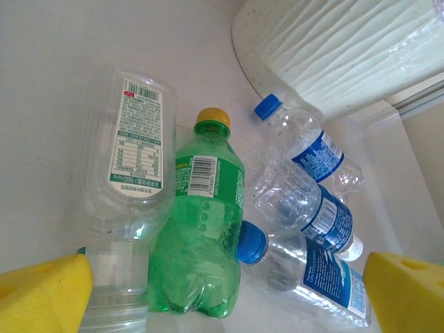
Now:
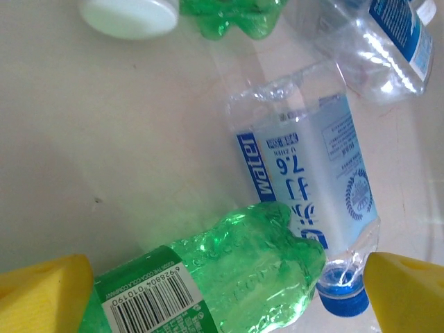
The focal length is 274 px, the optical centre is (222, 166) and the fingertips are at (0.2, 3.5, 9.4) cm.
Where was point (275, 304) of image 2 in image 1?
out of view
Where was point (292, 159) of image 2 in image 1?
out of view
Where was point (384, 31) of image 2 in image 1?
[319, 292]
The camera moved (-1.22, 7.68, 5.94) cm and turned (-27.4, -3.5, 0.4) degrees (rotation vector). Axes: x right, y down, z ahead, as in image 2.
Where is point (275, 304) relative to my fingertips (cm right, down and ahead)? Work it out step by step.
In image 1: out of view, so can't triangulate
Depth by eye ~ 11.3 cm
Right of the camera = (x - centre x) * depth / focal length = (275 - 222) * 11.3 / 274 = 2.2 cm
Down from the camera = (y - centre y) * depth / focal length = (304 - 166) * 11.3 / 274 = 5.7 cm
Offset = (right, down, depth) - fingertips = (2.2, 5.7, 11.3) - (0.2, 3.5, 9.4) = (2.0, 2.2, 1.9) cm
Would closing now pinch that exact spot? no
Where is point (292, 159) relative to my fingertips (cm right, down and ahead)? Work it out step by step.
In image 1: out of view, so can't triangulate
Depth by eye ~ 13.8 cm
Right of the camera = (x - centre x) * depth / focal length = (292 - 222) * 13.8 / 274 = 3.5 cm
Down from the camera = (y - centre y) * depth / focal length = (159 - 166) * 13.8 / 274 = -0.4 cm
Offset = (right, down, depth) - fingertips = (3.5, -0.4, 13.8) - (0.2, 3.5, 9.4) = (3.3, -3.9, 4.4) cm
Would closing now pinch that exact spot? no
